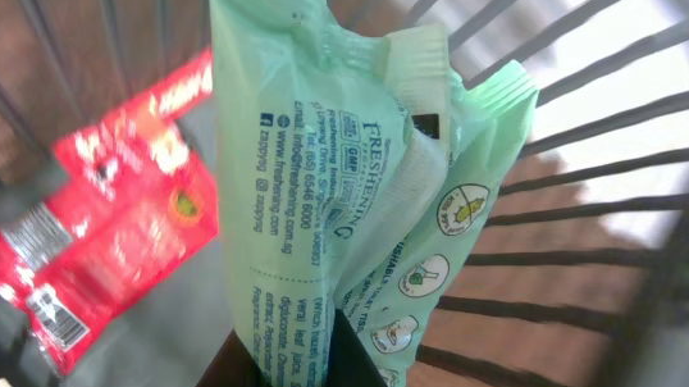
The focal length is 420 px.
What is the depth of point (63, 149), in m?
0.30
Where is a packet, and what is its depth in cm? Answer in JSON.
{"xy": [333, 171], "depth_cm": 7.0}
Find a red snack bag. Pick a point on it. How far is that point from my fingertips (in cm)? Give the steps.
Where the fingertips would meet: at (279, 333), depth: about 9.5 cm
Red snack bag: at (73, 260), depth: about 27.8 cm
Ahead = object depth - fingertip depth = 27.8 - 9.5 = 18.3 cm
Right of the fingertips: about -14.0 cm
Down from the fingertips: about 1.6 cm
Distance = sqrt(ahead^2 + right^2 + down^2) = sqrt(18.3^2 + (-14.0)^2 + 1.6^2) = 23.1 cm
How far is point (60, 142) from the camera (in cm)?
29.7
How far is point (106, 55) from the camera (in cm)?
25.6
